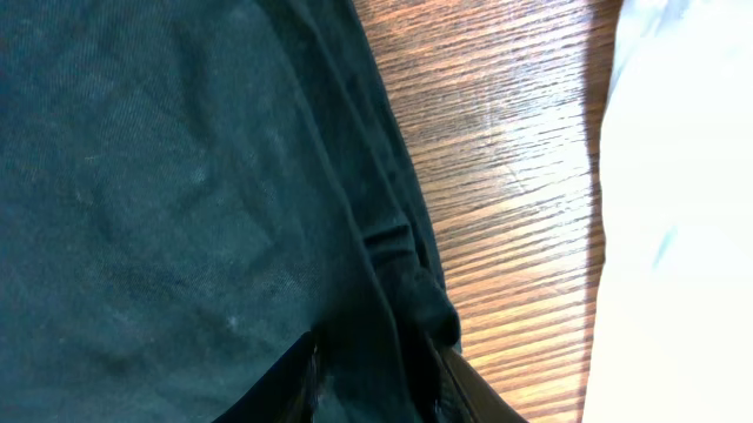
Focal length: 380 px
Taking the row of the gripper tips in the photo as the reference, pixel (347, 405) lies below it.
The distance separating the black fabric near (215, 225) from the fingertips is 53 mm.
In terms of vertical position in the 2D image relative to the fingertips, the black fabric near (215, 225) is further up.
